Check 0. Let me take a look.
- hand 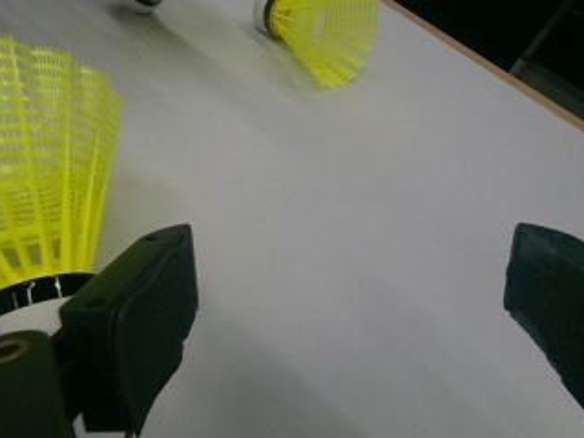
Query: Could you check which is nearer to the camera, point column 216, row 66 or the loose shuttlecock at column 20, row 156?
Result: The loose shuttlecock at column 20, row 156
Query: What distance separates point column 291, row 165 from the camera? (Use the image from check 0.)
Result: 19.5 cm
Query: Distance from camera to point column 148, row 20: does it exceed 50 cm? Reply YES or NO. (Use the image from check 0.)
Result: NO
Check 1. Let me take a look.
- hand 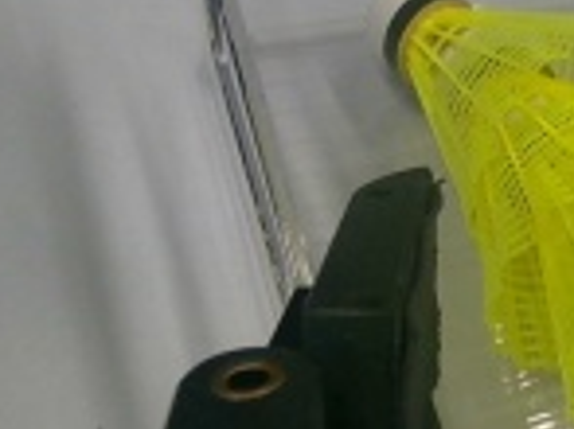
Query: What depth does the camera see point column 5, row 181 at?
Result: 22.1 cm
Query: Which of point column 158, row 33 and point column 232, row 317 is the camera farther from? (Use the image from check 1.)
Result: Point column 158, row 33
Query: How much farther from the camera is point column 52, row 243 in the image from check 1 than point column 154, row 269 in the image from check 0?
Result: 13.5 cm
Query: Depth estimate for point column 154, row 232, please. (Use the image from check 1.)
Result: 21.4 cm
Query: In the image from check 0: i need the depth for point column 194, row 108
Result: 20.3 cm
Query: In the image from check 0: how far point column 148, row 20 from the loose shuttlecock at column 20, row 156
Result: 18.3 cm
